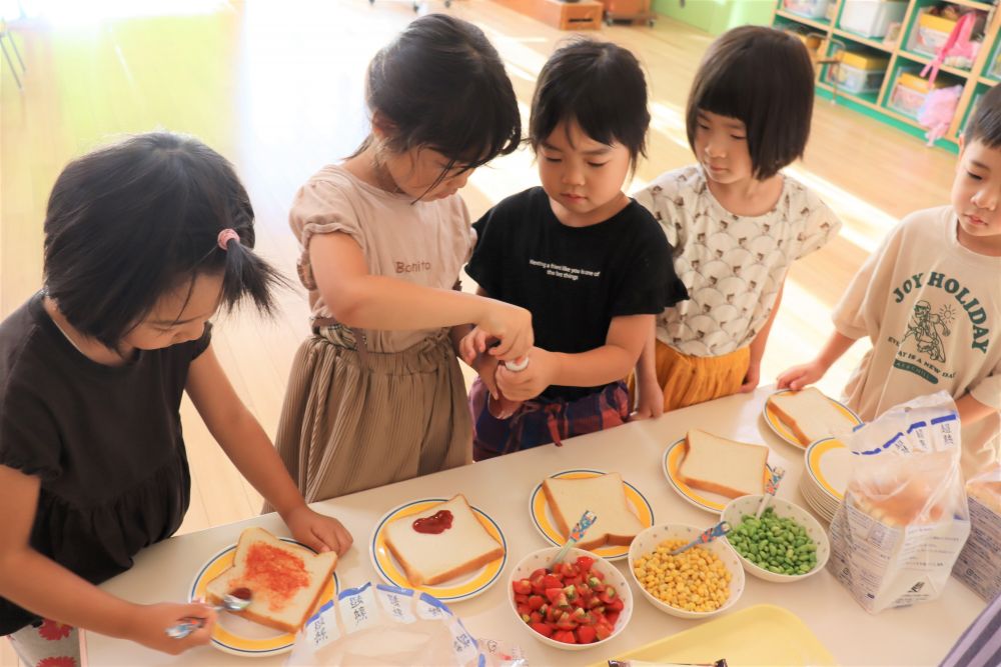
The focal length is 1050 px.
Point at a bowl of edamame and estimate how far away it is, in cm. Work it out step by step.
Position in the image: (776, 539)
Opposite edges: (723, 513), (826, 563)
Size in pixels = √((826 − 723)² + (563 − 513)²) = 114 px
Physical size ≈ 14.3 cm
Depth = focal length × physical size / size in pixels = 1050 × 14.3 / 114 = 131.7 cm
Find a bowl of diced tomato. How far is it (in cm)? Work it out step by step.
Position in the image: (570, 598)
Opposite edges: (508, 583), (632, 614)
Size in pixels = √((632 − 508)² + (614 − 583)²) = 128 px
Physical size ≈ 14.5 cm
Depth = focal length × physical size / size in pixels = 1050 × 14.5 / 128 = 118.9 cm
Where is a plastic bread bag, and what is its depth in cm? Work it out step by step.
Position in the image: (902, 506)
Opposite edges: (880, 610), (924, 396)
Size in pixels = √((924 − 880)² + (610 − 396)²) = 218 px
Physical size ≈ 25.4 cm
Depth = focal length × physical size / size in pixels = 1050 × 25.4 / 218 = 122.3 cm
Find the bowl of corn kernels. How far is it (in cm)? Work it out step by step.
Position in the image: (685, 571)
Opposite edges: (629, 549), (740, 594)
Size in pixels = √((740 − 629)² + (594 − 549)²) = 120 px
Physical size ≈ 14.2 cm
Depth = focal length × physical size / size in pixels = 1050 × 14.2 / 120 = 124.2 cm
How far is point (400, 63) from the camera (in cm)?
121.9
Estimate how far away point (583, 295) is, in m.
1.510
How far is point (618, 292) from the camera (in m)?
1.490
